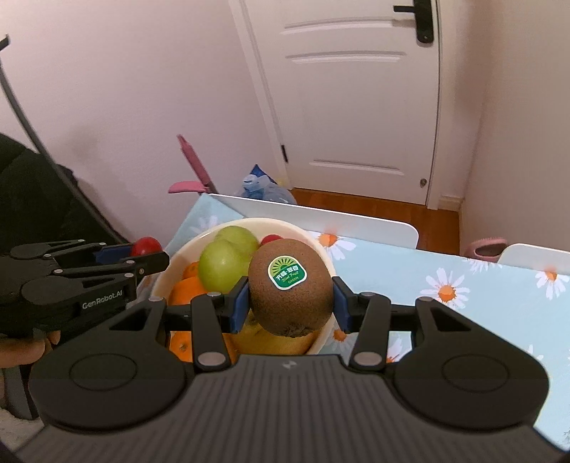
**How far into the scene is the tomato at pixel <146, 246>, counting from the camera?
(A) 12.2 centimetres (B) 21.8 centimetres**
B

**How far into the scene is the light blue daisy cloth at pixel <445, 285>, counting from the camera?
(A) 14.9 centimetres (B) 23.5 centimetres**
B

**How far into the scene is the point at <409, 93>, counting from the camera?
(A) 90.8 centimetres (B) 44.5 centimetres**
A

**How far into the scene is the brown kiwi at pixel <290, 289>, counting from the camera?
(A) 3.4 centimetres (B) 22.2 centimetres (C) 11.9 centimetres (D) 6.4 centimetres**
C

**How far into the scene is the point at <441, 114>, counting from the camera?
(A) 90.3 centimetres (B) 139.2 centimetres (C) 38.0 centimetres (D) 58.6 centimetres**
A

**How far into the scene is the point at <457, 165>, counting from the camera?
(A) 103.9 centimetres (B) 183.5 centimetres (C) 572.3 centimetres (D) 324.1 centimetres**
A

